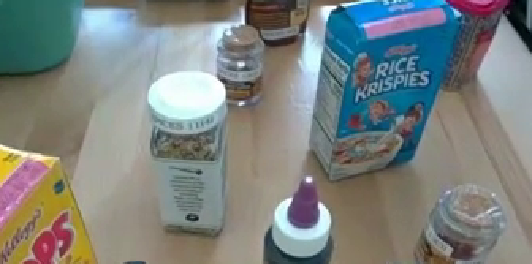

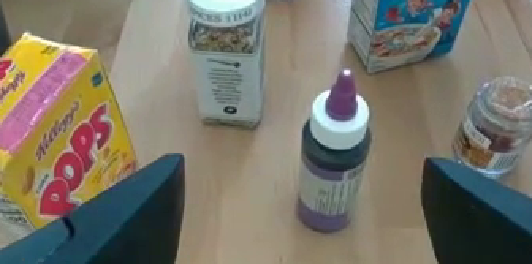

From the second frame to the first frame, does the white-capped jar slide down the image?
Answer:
yes
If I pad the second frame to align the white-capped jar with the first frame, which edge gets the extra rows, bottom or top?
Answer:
top
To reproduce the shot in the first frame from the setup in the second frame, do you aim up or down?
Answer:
up
